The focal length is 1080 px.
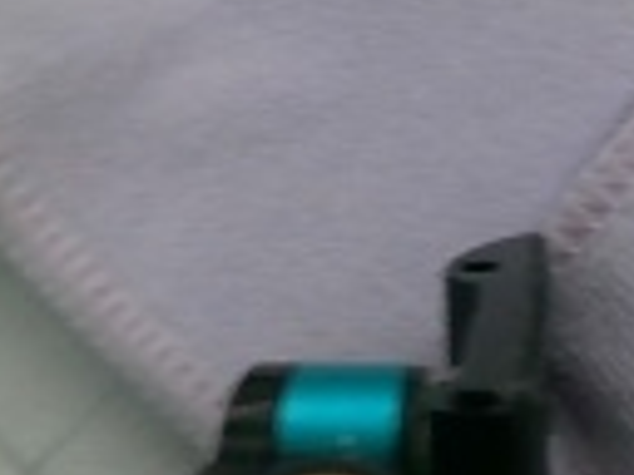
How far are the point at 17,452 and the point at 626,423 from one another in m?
0.077

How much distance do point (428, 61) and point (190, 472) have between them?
2.71 inches

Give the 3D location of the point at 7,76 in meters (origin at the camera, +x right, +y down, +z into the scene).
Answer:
(-0.034, -0.018, 0.135)

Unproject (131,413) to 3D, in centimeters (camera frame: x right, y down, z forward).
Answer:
(-2.1, 2.0, 13.1)

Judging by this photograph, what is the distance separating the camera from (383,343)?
0.403 feet

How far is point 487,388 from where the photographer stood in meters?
0.075

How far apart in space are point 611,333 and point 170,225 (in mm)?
53

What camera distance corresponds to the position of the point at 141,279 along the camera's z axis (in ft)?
0.406

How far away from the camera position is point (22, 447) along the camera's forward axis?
0.457 ft

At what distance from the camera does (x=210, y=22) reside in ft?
0.511

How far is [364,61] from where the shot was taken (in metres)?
0.156

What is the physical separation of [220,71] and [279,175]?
0.019 metres

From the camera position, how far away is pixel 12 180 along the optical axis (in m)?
0.127

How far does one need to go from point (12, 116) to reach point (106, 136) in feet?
0.035

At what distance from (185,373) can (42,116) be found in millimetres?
38

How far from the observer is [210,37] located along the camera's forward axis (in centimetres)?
15.4

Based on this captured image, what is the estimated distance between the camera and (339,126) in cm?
14.8

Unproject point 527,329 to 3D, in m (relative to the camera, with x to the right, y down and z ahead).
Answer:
(0.017, 0.007, 0.084)
